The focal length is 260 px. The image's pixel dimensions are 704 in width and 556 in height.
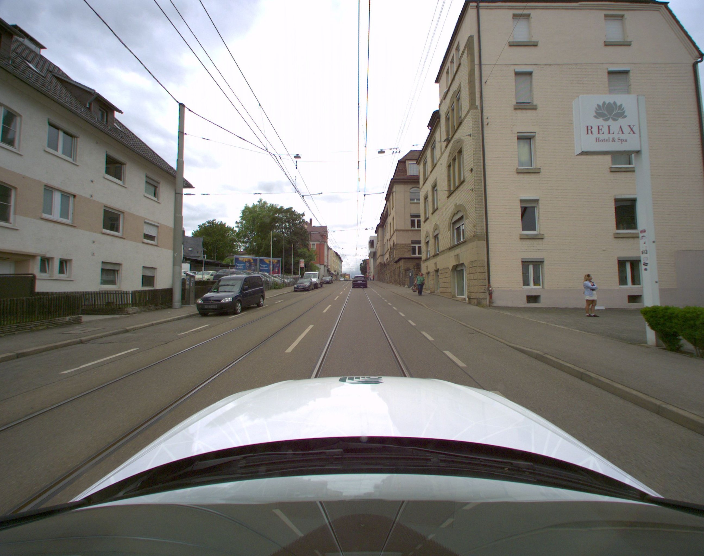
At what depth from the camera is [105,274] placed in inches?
560

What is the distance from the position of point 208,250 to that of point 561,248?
232ft

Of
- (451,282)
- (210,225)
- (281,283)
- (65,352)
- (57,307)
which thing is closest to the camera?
(65,352)

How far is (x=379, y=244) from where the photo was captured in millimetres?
67383

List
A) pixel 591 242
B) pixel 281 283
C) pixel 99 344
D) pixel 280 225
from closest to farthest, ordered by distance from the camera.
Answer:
1. pixel 99 344
2. pixel 591 242
3. pixel 281 283
4. pixel 280 225

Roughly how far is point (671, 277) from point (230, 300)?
66.9 feet

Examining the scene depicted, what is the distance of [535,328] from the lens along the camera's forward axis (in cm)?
727

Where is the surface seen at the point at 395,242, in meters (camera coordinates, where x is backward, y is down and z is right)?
(-38.75, -5.02, 5.70)

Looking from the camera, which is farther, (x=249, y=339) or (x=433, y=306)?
(x=433, y=306)

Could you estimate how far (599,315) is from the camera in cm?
971

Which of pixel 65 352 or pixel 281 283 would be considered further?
pixel 281 283

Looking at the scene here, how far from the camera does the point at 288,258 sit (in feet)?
158

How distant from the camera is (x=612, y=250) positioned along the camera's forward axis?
12715mm

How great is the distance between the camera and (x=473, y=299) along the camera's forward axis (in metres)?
13.1

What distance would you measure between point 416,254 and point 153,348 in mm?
35557

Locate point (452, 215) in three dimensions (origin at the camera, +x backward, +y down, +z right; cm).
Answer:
(-1580, -358, 575)

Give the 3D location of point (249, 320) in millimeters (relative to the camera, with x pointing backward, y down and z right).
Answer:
(-9549, 1586, -3888)

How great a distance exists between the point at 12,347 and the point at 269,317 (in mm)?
6063

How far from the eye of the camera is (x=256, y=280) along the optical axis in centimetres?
1374

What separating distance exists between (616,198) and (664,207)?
230 centimetres

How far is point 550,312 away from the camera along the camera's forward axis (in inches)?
426

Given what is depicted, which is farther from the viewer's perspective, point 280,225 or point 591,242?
point 280,225

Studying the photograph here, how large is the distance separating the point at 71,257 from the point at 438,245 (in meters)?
20.8
